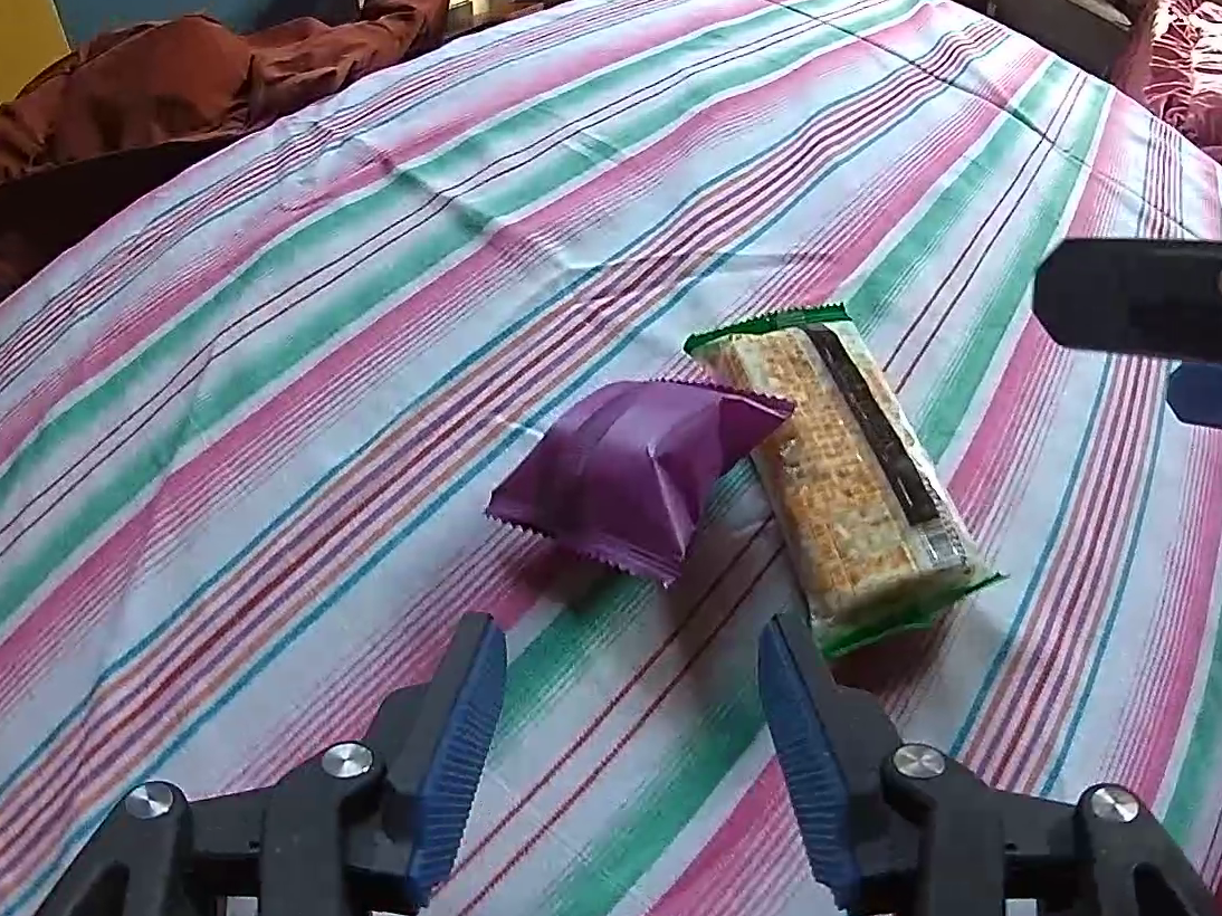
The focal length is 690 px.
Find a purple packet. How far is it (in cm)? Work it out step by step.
Pixel: (618, 479)
Endpoints: (569, 410), (703, 504)
Span in pixels = sqrt((703 - 569)^2 + (504 - 410)^2) = 164 px
Real span ≈ 4.0 cm
Depth = focal length * real span / span in pixels = 690 * 4.0 / 164 = 16.8 cm
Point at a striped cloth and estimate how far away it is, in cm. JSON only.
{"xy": [177, 511], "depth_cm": 17.4}
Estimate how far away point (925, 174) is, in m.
0.302
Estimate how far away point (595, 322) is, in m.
0.228
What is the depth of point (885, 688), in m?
0.161
